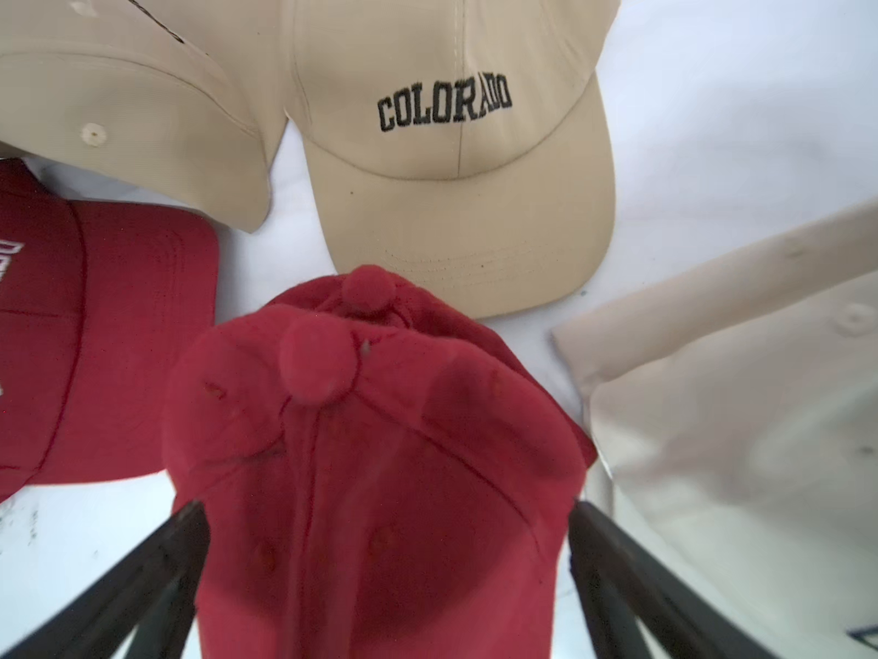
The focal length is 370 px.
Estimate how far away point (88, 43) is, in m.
0.153
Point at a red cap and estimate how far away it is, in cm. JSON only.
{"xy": [41, 305], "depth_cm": 18.5}
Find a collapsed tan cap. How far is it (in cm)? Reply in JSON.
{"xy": [444, 106], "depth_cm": 16.9}
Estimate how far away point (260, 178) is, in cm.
21.8
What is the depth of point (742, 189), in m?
0.199
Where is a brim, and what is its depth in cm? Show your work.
Location: (499, 239)
Endpoints: (328, 244), (613, 180)
Size in pixels = √((613 - 328)² + (244 - 180)²) = 292 px
Physical size ≈ 16.3 cm
Depth = focal length × physical size / size in pixels = 370 × 16.3 / 292 = 20.7 cm
